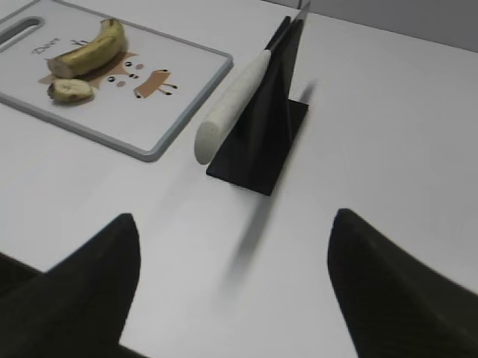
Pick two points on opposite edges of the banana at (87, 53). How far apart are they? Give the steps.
Actual span ≈ 11.4 cm
Opposite edges: (57, 76), (123, 27)
Apparent span = √((123 − 57)² + (76 − 27)²) = 82 px
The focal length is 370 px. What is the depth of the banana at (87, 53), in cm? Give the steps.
Distance = focal length × actual span ÷ apparent span = 370 × 11.4 ÷ 82 = 51.4 cm
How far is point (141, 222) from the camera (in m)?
0.370
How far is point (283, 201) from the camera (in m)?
0.393
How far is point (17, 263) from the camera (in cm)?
34.2
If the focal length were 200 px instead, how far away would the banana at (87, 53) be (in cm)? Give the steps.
Distance = focal length × actual span ÷ apparent span = 200 × 11.4 ÷ 82 = 27.8 cm
